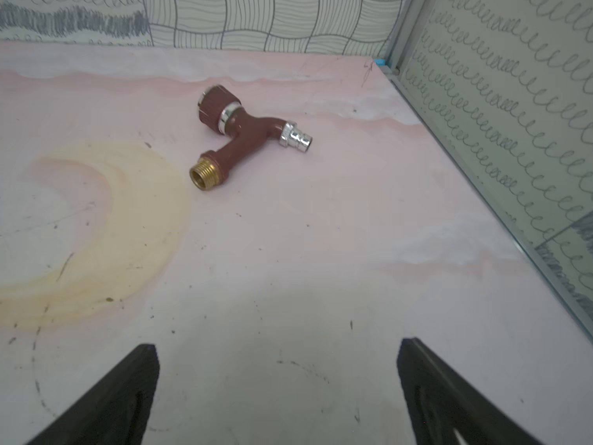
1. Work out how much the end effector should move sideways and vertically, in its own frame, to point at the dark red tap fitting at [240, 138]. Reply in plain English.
To line the gripper up with the dark red tap fitting at [240, 138] in its own frame, it should move 3.3 centimeters to the left and 3.3 centimeters up.
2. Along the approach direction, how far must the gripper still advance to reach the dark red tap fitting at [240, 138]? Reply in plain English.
For the fingertips to be even with the dark red tap fitting at [240, 138], the arm must advance 16.9 centimeters.
